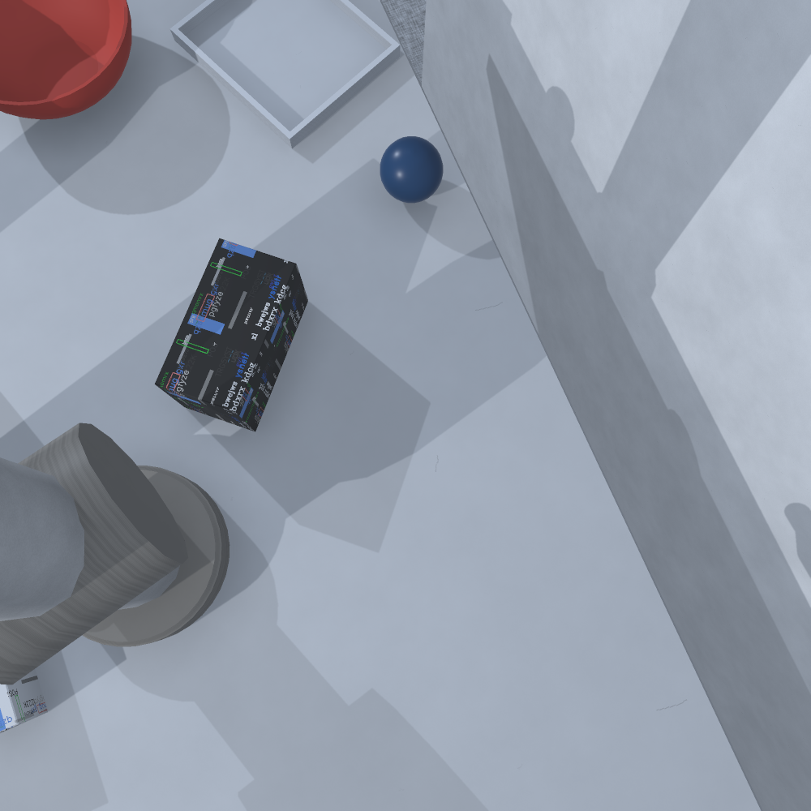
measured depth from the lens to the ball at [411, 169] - 60.0 cm
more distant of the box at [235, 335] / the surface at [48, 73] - the surface at [48, 73]
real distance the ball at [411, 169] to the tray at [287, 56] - 19.9 cm
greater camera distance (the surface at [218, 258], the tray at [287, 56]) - the tray at [287, 56]
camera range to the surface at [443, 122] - 117.1 cm
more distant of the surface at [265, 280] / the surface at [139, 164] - the surface at [139, 164]
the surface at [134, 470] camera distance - 45.9 cm
